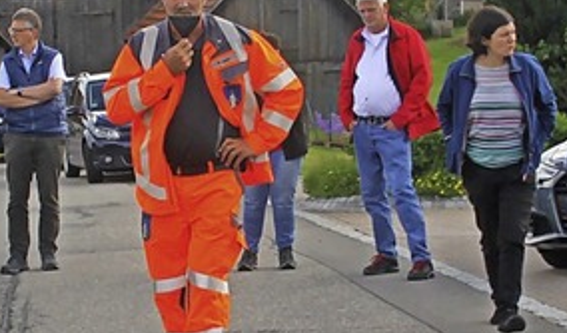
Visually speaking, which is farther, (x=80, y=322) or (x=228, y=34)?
(x=80, y=322)

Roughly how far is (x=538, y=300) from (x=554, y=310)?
2.39ft

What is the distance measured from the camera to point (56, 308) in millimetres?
11367

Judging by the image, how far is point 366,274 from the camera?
12.3 metres

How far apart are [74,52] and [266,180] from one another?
50380 mm

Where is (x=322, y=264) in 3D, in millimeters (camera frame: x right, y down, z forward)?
(303, 761, 13327)

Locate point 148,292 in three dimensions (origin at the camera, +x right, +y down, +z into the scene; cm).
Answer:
(-93, 87, 1188)

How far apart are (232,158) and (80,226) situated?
1082 centimetres

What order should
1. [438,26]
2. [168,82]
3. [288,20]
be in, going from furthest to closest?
1. [438,26]
2. [288,20]
3. [168,82]

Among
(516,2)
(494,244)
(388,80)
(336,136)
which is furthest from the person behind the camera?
(336,136)

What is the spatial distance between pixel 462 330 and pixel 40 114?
549 cm

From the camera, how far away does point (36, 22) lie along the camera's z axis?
14.3 m

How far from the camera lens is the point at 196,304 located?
24.7 ft

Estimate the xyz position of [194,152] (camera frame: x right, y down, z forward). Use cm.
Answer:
(-39, -6, 763)

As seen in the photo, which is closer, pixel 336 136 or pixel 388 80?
pixel 388 80

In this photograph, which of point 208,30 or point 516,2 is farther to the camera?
point 516,2

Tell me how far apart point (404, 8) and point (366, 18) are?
167 feet

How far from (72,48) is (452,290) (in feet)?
154

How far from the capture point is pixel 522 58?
9969mm

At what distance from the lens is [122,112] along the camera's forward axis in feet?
25.1

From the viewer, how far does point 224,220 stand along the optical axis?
25.0ft

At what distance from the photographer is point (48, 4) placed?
56.6 m

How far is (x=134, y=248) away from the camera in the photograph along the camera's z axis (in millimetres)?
15381
